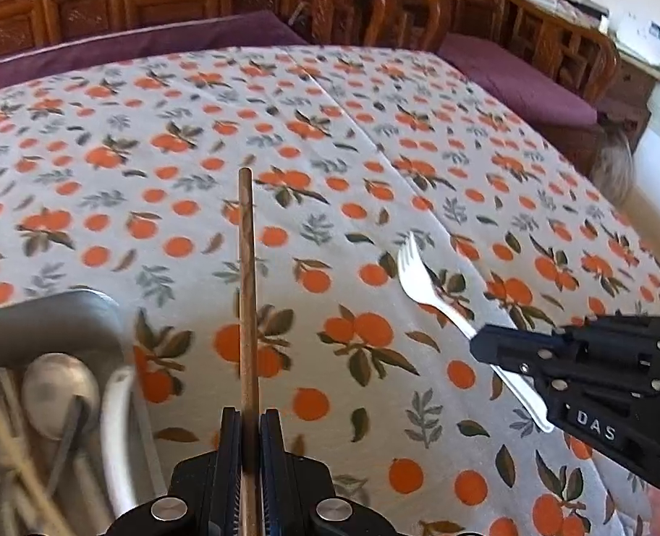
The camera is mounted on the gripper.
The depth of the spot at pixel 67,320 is 21 cm.
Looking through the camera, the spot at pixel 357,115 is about 50 cm away.
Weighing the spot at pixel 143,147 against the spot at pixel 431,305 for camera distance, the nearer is the spot at pixel 431,305.
